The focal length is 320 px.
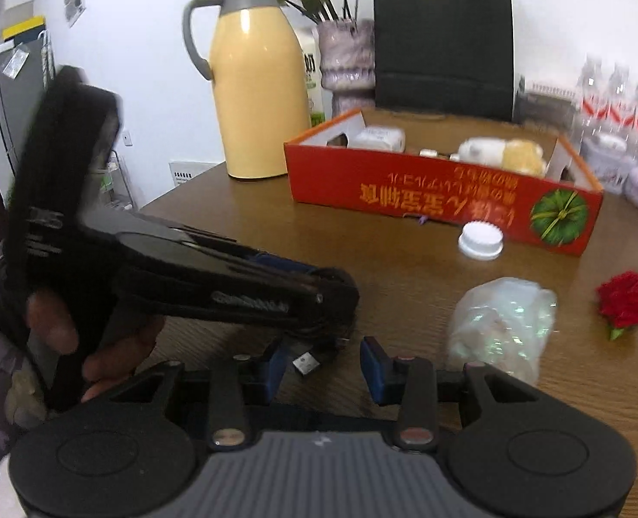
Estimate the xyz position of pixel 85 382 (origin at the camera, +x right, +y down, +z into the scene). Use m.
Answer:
(-0.113, 0.059, 0.117)

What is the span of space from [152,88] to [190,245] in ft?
4.14

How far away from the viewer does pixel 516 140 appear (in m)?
0.35

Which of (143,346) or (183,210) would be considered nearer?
(143,346)

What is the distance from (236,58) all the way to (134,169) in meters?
1.39

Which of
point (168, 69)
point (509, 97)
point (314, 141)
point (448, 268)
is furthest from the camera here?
point (168, 69)

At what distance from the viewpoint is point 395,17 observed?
431 millimetres

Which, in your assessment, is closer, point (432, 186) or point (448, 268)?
point (448, 268)

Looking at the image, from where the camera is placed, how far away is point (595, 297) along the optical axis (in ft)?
0.63

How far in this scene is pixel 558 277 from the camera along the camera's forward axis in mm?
217

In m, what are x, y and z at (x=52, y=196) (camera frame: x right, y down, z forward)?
(-0.097, -0.023, 0.086)

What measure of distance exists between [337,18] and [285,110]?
27.8cm

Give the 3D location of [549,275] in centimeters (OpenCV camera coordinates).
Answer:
(19.5, 1.3, 22.2)

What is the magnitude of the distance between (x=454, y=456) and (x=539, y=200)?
0.26 meters

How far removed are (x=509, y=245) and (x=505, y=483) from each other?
0.885 ft

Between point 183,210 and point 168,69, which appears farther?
point 168,69

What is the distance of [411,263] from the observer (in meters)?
0.26

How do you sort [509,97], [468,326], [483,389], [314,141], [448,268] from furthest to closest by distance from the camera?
[509,97] → [314,141] → [448,268] → [468,326] → [483,389]

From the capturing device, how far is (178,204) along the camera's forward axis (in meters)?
0.41

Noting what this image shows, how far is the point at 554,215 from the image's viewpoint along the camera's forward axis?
227 millimetres

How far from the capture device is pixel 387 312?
8.47 inches

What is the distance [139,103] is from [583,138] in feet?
4.94

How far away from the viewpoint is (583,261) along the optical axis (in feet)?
0.75
